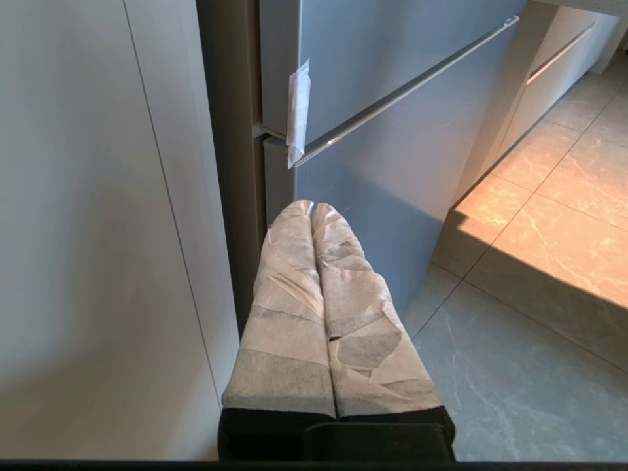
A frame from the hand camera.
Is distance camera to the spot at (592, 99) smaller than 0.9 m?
no
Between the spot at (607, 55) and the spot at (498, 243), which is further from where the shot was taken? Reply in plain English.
Of the spot at (498, 243) and the spot at (607, 55), the more remote from the camera is the spot at (607, 55).
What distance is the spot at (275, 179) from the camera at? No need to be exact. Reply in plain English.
The distance between the lens and the spot at (275, 179) is 0.5 m.
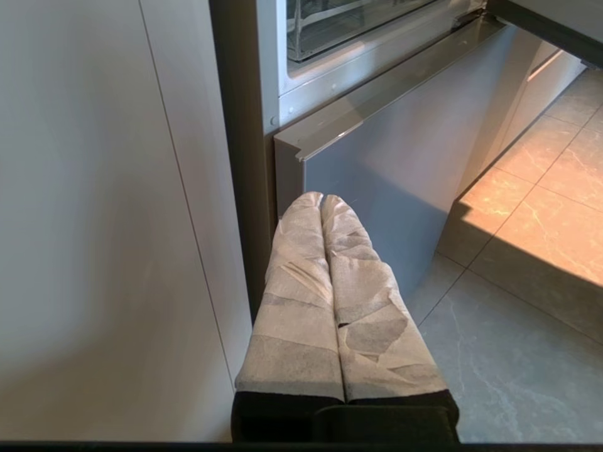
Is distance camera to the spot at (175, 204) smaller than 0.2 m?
no
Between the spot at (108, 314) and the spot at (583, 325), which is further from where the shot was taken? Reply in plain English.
Of the spot at (583, 325) and the spot at (108, 314), the more remote from the camera is the spot at (583, 325).
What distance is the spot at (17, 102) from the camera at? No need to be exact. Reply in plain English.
The distance between the lens and the spot at (17, 102) is 0.3 m.
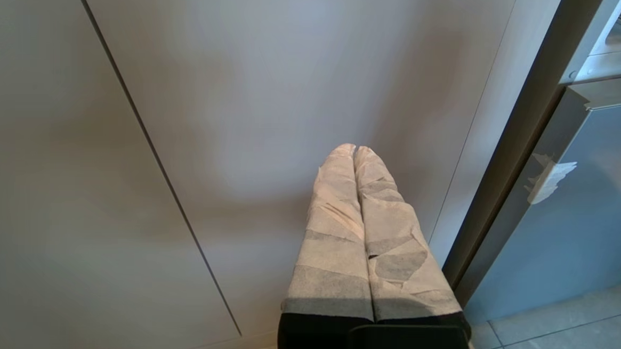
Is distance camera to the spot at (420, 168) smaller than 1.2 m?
yes
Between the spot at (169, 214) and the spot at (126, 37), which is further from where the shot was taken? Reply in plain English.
Of the spot at (126, 37) and the spot at (169, 214), the more remote from the camera is the spot at (169, 214).
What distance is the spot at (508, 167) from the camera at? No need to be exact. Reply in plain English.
The distance between the lens and the spot at (508, 167) is 0.6 m.
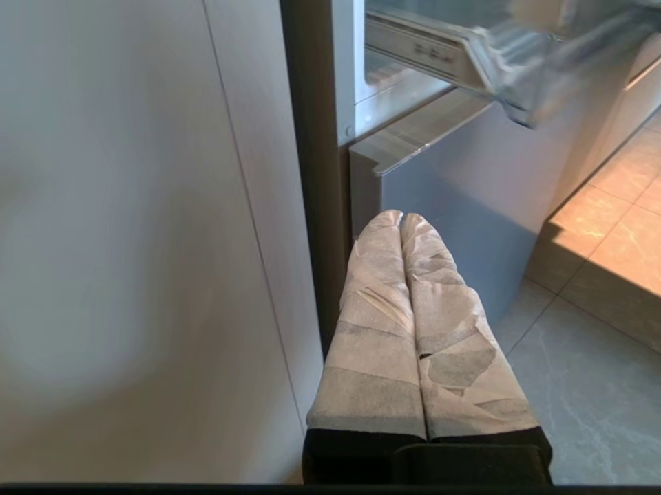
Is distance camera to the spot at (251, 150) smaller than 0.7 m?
yes
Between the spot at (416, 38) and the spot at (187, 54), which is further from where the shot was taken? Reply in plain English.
Of the spot at (187, 54) and the spot at (416, 38), the more remote from the camera is the spot at (416, 38).
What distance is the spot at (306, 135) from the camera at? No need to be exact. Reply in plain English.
The distance between the lens and the spot at (306, 135) is 0.5 m.
